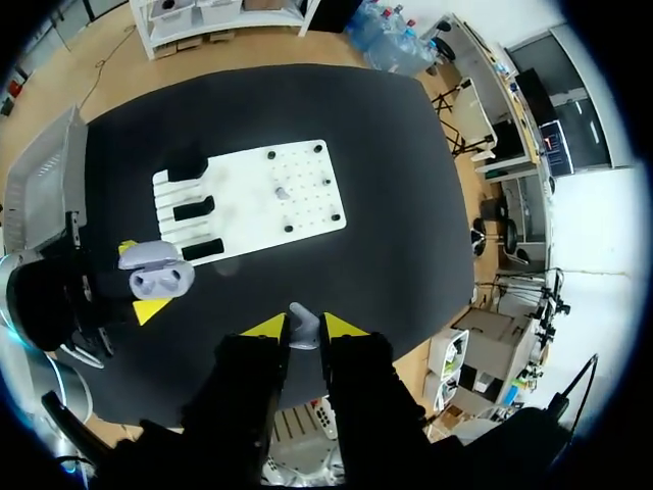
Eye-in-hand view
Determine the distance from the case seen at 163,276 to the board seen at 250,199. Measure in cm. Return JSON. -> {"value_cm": 20.9}
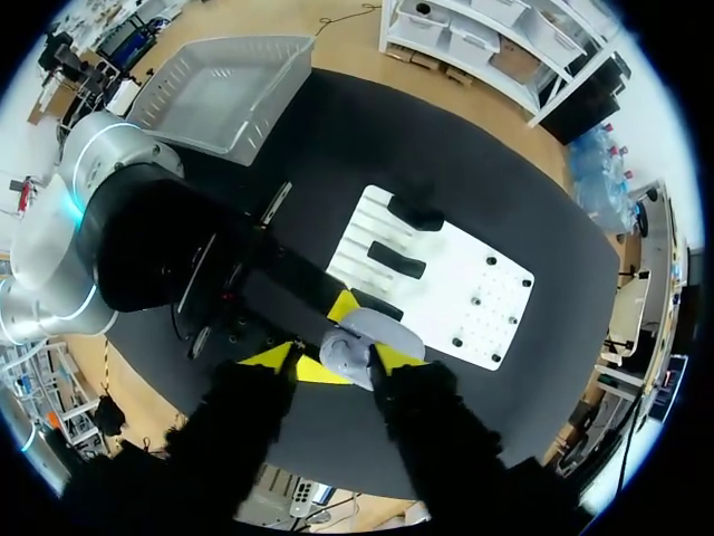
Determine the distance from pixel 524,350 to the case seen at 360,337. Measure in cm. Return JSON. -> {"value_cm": 34.8}
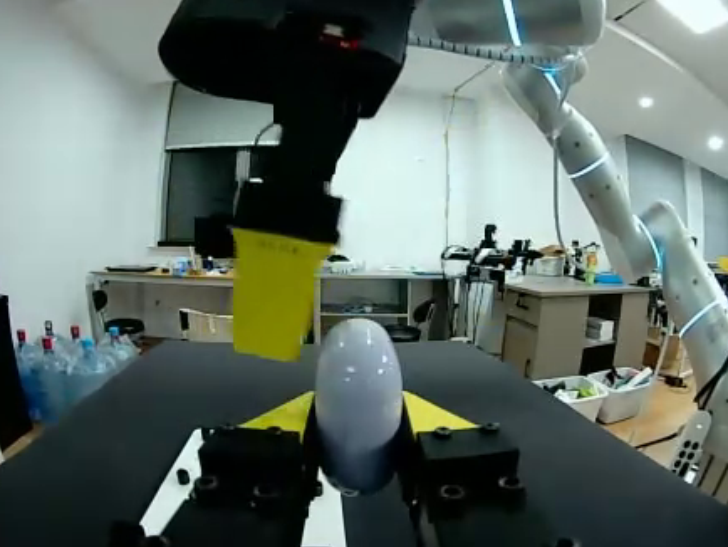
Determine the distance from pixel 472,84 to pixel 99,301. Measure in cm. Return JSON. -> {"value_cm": 341.6}
